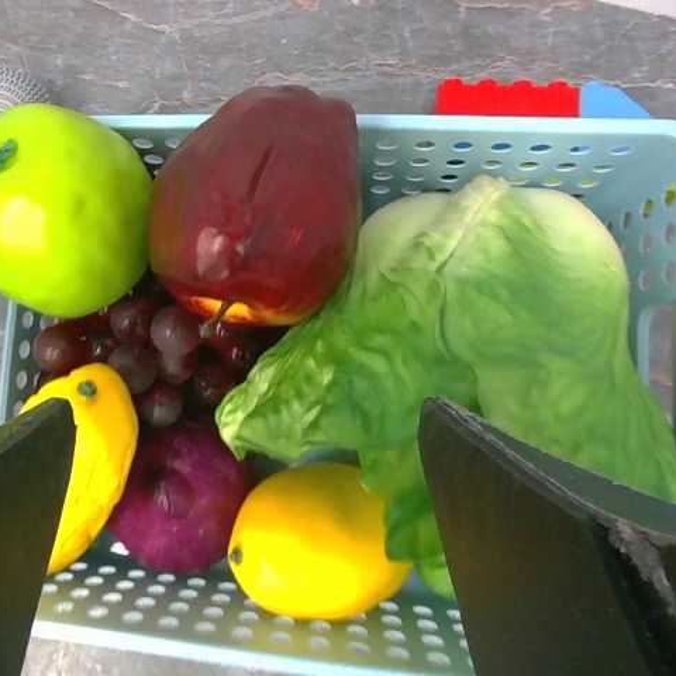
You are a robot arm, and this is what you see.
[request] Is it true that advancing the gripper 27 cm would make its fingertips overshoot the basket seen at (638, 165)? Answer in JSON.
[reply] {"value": true}
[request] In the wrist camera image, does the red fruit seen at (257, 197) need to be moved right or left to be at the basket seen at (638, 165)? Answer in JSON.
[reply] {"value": "right"}
